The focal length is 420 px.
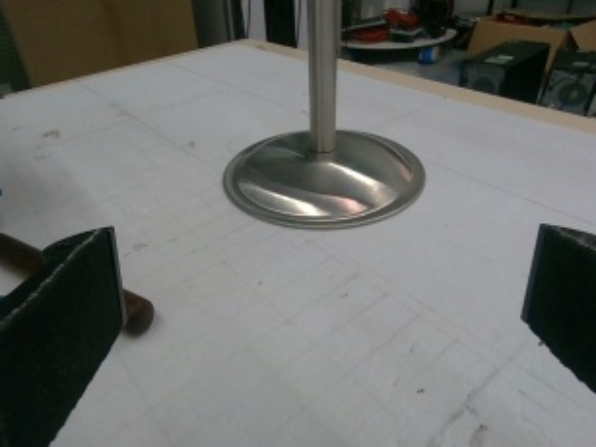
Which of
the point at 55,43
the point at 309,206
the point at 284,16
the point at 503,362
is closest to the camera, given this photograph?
the point at 503,362

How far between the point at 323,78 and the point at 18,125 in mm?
356

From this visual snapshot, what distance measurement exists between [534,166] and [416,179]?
3.58 inches

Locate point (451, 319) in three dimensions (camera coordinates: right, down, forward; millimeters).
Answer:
(70, 44, 196)

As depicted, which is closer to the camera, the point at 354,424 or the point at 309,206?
the point at 354,424

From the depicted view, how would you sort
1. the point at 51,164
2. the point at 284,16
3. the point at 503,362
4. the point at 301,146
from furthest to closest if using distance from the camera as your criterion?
1. the point at 284,16
2. the point at 51,164
3. the point at 301,146
4. the point at 503,362

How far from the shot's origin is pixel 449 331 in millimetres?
191

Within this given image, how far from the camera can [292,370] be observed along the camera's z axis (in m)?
0.18

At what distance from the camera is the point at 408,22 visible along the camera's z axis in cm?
290.4

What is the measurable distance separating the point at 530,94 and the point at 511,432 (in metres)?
1.88

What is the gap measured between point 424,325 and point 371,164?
0.14 meters

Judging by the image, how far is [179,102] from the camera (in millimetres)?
473

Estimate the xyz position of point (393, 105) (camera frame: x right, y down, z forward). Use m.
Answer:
(0.094, -0.117, 0.425)

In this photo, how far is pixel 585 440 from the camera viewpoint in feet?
0.49

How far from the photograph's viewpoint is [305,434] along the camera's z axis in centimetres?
15.3

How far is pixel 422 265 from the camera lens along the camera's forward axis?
22.8cm

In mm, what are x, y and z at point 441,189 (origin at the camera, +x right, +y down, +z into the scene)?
(97, -23, 290)

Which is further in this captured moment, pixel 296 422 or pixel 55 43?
pixel 55 43

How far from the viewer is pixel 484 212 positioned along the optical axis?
267 mm

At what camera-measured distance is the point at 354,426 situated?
15.6 cm

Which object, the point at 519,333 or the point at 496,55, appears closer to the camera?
the point at 519,333

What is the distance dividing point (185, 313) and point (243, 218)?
85 mm

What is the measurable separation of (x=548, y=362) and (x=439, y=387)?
4.8 centimetres
